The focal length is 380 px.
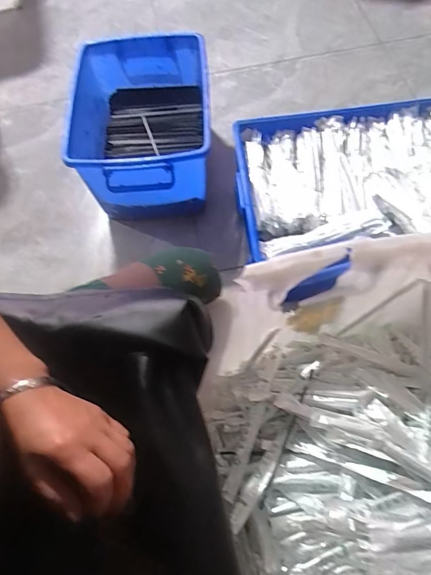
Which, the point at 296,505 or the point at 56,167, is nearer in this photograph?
the point at 296,505

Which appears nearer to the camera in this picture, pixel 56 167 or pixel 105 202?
pixel 105 202

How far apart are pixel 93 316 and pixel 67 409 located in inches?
4.37

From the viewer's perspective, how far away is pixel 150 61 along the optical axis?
3.668ft

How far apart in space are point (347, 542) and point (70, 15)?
6.051 ft

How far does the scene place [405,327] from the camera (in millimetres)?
731

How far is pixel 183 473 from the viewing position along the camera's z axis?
0.382 m

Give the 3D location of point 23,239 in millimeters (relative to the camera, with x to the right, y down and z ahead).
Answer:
(-554, -140, 1086)

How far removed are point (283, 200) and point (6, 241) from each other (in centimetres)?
79.2

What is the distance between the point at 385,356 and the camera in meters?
0.703

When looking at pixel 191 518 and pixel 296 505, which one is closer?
pixel 191 518

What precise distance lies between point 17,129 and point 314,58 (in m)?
1.047

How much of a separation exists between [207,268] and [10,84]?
4.253ft

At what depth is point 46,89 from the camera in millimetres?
1309

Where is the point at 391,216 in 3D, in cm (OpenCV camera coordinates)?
(36.3, -14.6, 78.0)

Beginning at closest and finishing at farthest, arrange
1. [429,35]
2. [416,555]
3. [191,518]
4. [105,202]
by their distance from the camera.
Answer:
[191,518] < [416,555] < [105,202] < [429,35]

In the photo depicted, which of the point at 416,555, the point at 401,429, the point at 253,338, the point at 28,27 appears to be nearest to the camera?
the point at 416,555

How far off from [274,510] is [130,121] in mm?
1032

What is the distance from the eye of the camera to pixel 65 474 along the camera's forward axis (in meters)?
0.336

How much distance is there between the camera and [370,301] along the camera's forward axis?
2.187 ft

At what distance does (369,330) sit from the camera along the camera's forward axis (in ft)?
2.498

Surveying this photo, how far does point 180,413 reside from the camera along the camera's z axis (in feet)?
1.281

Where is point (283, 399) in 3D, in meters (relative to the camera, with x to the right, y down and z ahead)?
(0.117, 0.194, 0.652)
